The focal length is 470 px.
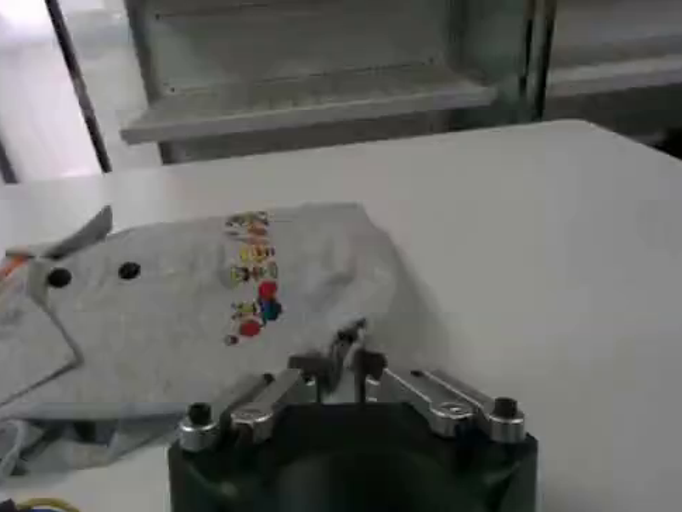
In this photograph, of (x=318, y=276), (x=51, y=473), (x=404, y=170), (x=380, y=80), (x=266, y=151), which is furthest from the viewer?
(x=266, y=151)

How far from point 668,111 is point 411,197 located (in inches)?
60.31

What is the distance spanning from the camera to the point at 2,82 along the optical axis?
62.35 inches

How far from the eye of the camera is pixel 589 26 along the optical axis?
1440 millimetres

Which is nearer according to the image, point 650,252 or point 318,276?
point 318,276

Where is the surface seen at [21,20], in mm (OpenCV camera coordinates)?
(-1052, -774, 1496)

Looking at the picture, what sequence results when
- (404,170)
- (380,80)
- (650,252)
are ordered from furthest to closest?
(380,80) → (404,170) → (650,252)

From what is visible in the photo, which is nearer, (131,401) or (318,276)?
(131,401)

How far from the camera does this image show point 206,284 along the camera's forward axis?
0.268 meters

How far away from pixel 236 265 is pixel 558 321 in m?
0.196

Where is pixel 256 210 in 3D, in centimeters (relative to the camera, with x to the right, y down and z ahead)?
(-8.4, -4.5, 45.9)

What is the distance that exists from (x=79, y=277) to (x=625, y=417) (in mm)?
304

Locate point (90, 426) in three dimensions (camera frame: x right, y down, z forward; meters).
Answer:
(-0.124, 0.084, 0.223)

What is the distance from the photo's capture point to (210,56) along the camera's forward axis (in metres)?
1.385

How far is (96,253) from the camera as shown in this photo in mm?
300

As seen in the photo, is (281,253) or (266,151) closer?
(281,253)

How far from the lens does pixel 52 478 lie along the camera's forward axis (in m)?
0.208

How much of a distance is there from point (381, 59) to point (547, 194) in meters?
1.137

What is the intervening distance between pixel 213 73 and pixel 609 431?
57.02 inches

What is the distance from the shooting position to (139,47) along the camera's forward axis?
52.85 inches

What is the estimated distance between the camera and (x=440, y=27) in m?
1.399

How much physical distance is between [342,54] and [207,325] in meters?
1.337

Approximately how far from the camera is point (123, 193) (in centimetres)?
53.4
